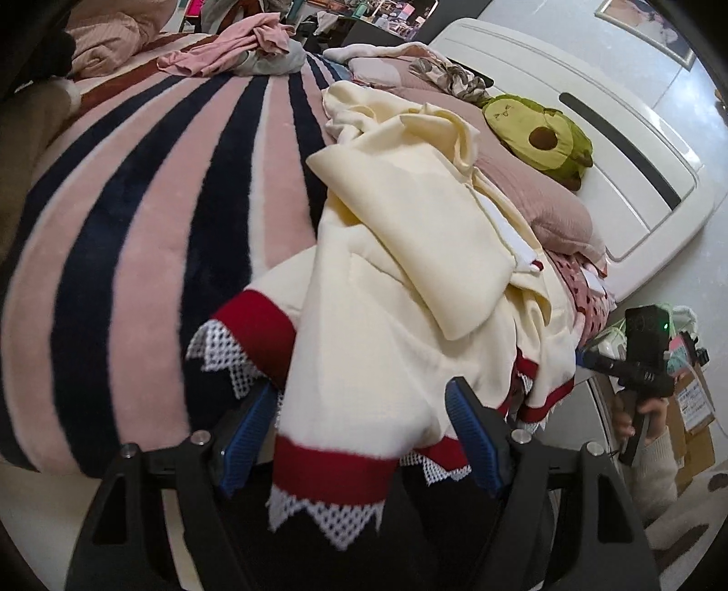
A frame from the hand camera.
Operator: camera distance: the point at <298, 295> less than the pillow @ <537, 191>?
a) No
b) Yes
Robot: b
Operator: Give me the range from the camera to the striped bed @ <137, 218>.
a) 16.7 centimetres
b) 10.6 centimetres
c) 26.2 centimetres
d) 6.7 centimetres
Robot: b
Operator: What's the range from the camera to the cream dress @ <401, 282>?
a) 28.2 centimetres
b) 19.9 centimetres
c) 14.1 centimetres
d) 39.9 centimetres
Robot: c
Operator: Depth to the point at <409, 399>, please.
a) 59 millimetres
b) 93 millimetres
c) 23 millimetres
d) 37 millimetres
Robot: b
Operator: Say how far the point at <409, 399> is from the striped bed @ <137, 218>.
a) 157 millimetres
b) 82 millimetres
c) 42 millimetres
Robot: a
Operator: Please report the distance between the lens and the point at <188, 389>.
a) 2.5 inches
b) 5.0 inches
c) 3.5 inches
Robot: c
